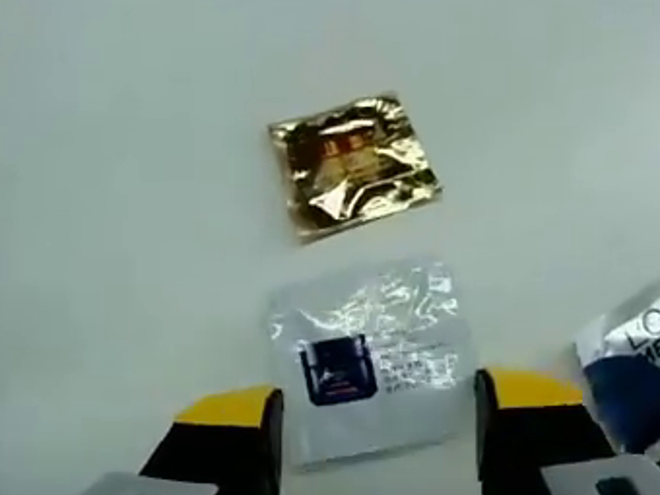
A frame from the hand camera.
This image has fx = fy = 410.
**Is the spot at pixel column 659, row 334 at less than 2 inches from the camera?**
No.

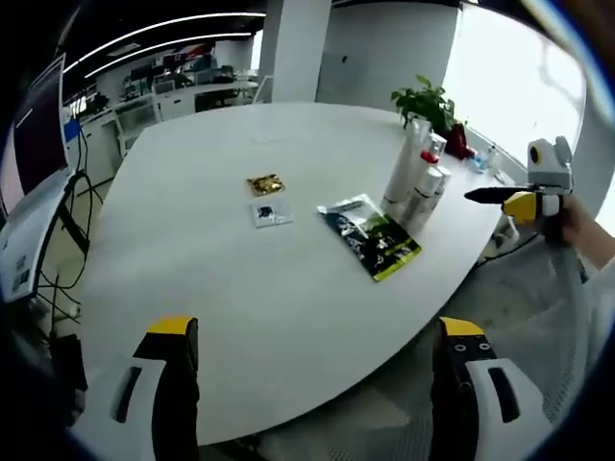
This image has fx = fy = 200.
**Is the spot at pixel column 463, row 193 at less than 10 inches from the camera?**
No.

